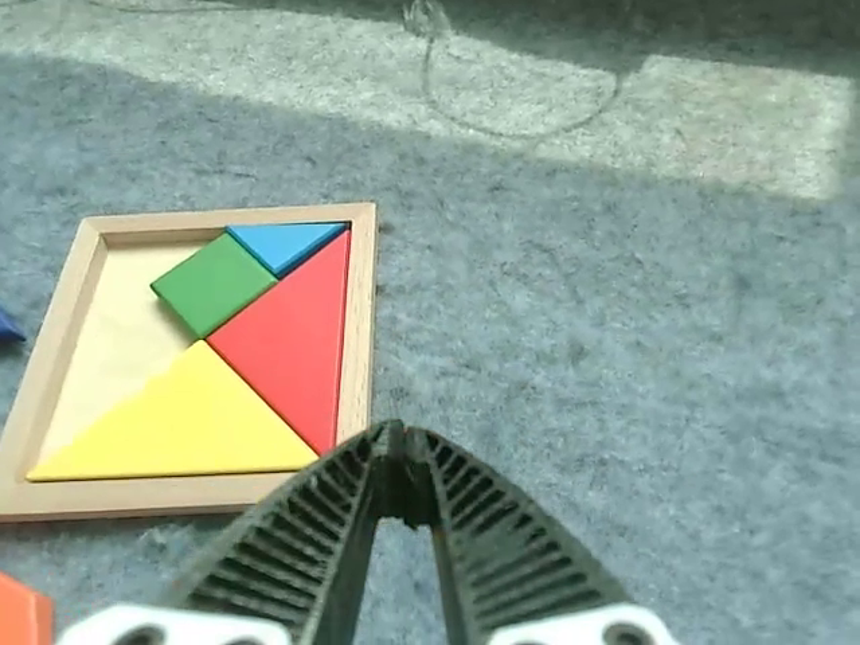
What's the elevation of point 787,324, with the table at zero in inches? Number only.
0.0
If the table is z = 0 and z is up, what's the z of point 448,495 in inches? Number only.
3.4
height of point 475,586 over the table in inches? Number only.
3.9
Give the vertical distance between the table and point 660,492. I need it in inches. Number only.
0.0
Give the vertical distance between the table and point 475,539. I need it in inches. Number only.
3.7
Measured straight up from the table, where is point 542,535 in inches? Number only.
3.7
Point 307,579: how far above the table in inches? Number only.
4.0
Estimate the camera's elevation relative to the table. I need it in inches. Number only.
7.5
